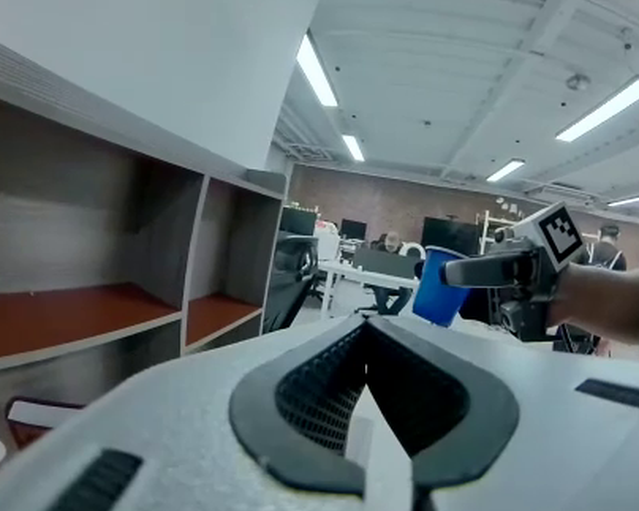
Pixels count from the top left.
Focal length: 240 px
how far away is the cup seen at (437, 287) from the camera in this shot 239 millimeters
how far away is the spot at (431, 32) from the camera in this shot 1264 millimeters
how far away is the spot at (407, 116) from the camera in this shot 2749 millimeters
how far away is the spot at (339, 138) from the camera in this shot 3820 millimeters
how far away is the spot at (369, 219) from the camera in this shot 4420 millimeters
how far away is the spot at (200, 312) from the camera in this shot 499 millimeters
